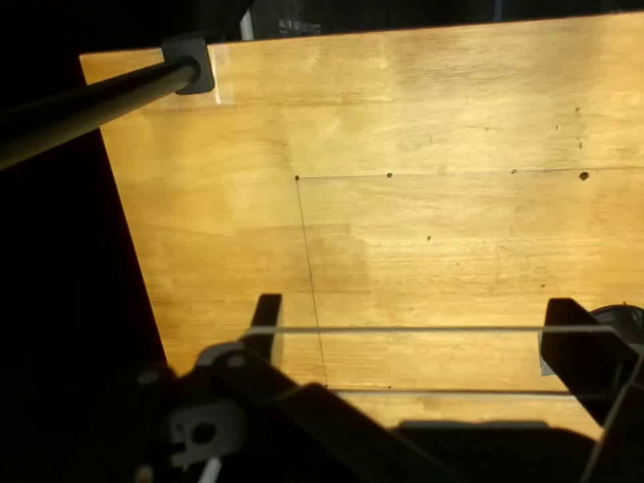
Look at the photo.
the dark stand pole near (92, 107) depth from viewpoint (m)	0.352
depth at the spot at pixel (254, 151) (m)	0.548
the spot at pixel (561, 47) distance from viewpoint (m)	0.455
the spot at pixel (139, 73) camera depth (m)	0.432
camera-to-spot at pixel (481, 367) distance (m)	0.632
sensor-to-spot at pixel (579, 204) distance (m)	0.517
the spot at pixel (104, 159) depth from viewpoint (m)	0.601
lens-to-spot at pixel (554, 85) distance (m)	0.470
